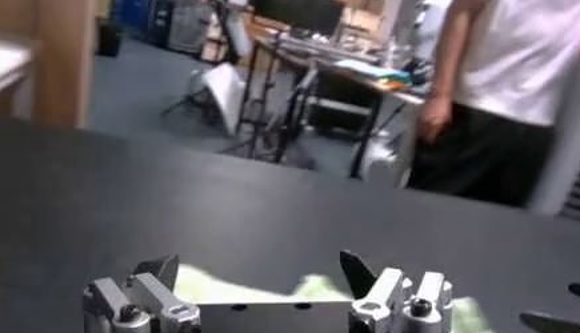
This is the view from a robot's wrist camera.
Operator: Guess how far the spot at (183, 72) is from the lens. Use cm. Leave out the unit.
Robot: 502
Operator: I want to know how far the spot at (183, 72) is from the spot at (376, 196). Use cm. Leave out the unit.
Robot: 472
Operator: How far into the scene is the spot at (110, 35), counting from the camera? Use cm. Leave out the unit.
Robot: 482
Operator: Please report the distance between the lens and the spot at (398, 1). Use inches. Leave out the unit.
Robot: 291
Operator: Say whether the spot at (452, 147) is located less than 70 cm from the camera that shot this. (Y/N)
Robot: N
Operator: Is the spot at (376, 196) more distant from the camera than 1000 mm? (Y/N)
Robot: N
